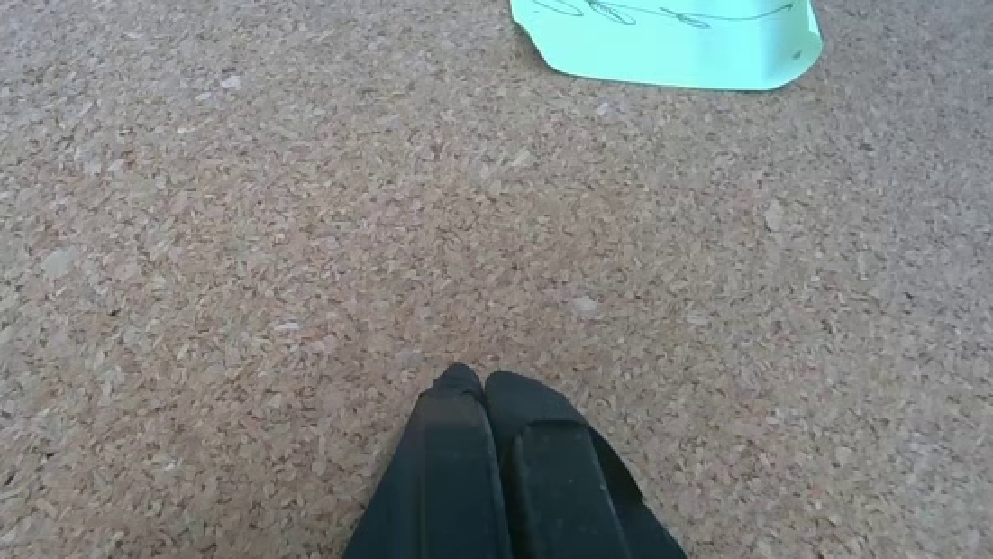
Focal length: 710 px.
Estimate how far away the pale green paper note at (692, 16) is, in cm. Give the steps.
Physical size ≈ 6.6 cm
Endpoints: (526, 30), (811, 7)
Size in the image = sqrt((811 - 526)^2 + (30 - 7)^2) = 286 px
Depth = focal length * physical size / size in the image = 710 * 6.6 / 286 = 16.4 cm
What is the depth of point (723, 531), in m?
0.098
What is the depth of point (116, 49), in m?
0.146
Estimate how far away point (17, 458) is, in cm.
9.5
